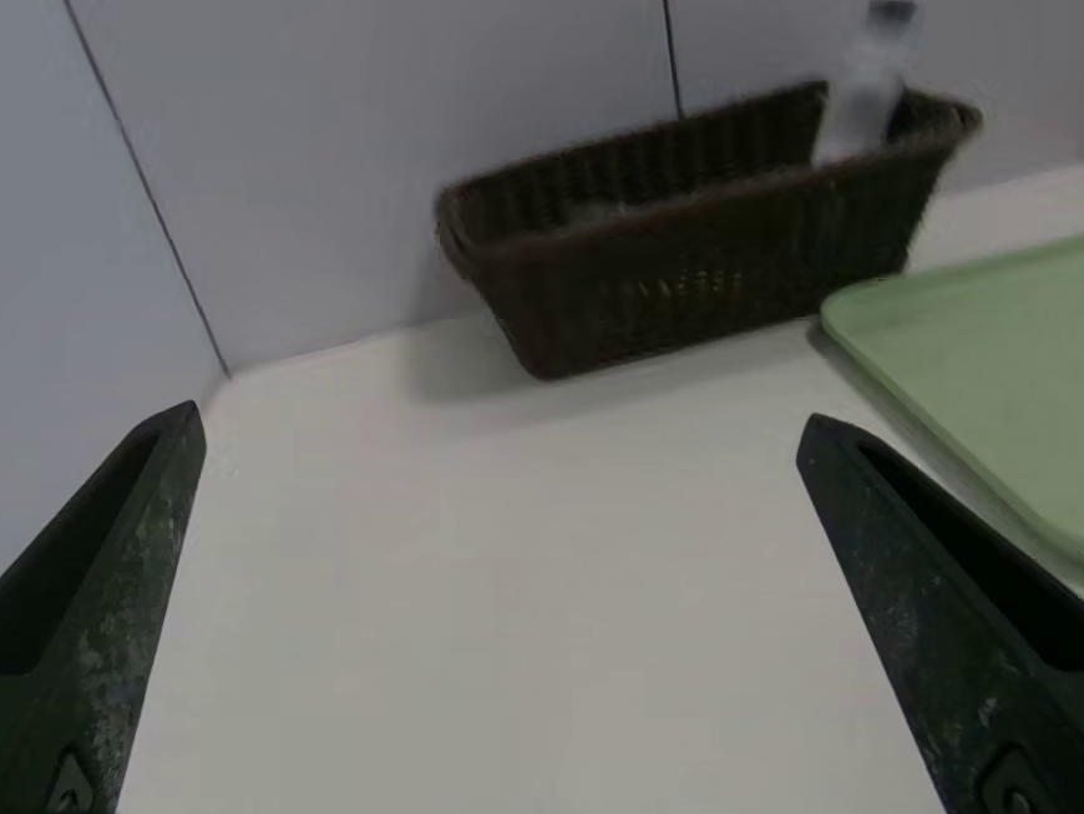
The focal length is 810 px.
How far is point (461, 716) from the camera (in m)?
0.287
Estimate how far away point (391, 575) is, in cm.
37.7
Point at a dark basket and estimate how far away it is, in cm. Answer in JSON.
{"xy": [702, 229], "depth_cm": 43.0}
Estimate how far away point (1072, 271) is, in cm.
43.5
